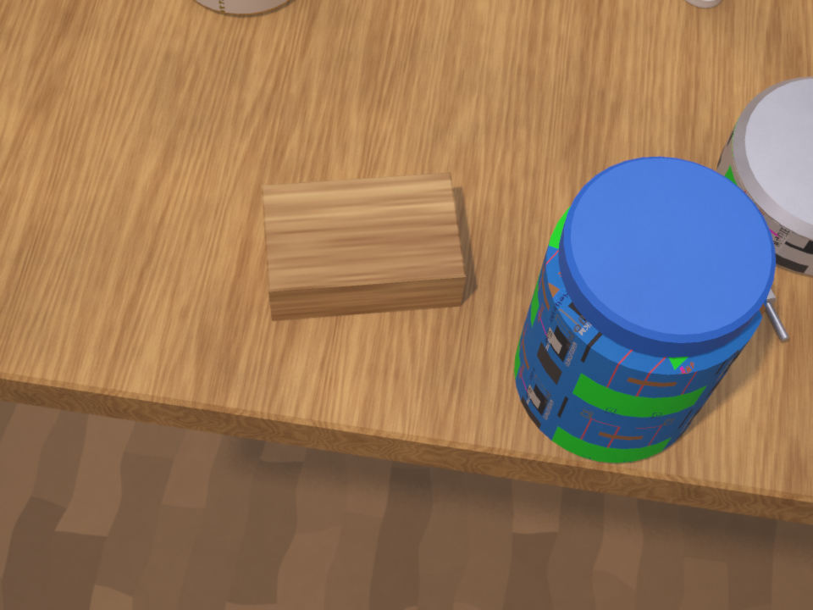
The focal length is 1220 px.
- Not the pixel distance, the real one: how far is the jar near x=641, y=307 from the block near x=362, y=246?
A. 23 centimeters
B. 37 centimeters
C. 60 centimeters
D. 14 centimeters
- D
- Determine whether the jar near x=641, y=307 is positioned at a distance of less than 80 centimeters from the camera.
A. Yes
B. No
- A
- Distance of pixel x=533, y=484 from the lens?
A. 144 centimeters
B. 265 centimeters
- A
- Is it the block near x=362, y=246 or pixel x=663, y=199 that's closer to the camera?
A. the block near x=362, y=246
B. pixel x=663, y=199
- B
